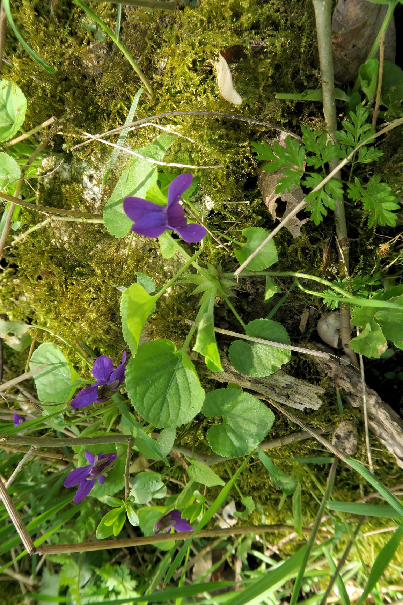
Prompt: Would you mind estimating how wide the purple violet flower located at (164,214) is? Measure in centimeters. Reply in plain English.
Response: About 1.8 cm, judging by the image.

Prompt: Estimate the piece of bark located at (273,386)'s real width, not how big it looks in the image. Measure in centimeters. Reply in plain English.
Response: About 0.9 cm across.

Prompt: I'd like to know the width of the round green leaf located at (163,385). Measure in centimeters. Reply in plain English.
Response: 1.9 cm wide.

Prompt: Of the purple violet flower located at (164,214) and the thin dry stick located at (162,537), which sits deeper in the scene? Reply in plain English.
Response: I'd go with the thin dry stick.

